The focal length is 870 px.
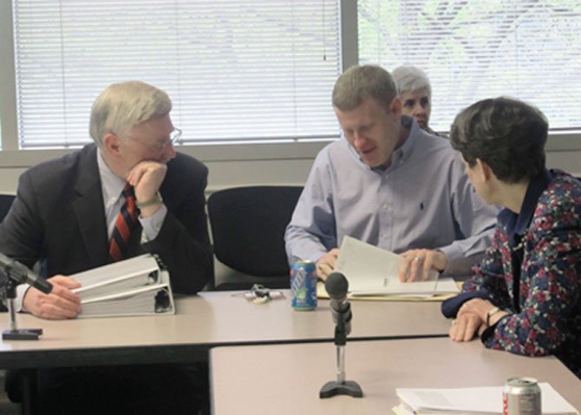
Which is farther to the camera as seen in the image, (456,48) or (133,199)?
(456,48)

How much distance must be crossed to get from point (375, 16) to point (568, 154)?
1.32m

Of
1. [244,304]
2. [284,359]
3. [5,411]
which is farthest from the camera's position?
[5,411]

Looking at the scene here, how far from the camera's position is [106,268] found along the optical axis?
2602 mm

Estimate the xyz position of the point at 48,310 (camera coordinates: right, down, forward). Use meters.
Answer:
(-0.68, 0.29, 2.44)

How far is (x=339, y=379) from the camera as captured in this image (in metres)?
1.74

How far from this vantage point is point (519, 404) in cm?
133

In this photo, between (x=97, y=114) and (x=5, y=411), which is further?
(x=5, y=411)

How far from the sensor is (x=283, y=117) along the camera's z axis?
4.79 m

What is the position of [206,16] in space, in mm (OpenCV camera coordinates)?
(-449, -1024, 4664)

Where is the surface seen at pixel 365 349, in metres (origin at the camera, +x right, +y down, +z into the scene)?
(0.18, 0.34, 2.06)

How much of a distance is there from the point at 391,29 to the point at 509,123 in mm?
2771

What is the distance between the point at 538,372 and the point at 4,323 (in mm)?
1437

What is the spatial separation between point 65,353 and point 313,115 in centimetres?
289

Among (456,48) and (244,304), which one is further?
(456,48)

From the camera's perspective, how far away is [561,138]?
4801mm

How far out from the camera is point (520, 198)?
7.16 feet

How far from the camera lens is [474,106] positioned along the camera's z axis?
2191mm

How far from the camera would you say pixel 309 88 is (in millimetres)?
4773

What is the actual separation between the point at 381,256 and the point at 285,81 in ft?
7.31

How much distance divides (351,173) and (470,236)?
49cm

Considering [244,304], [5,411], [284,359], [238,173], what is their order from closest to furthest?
1. [284,359]
2. [244,304]
3. [5,411]
4. [238,173]

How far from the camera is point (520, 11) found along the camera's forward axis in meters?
4.77
